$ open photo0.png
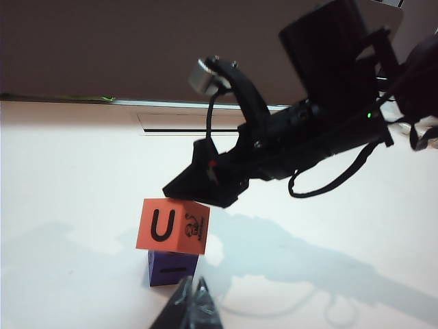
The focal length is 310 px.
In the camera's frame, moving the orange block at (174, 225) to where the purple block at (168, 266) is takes 0.013 m left, 0.054 m down and 0.037 m forward.
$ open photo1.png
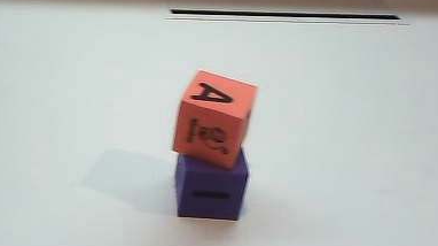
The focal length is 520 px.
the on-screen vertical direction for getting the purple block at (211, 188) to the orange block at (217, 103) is up
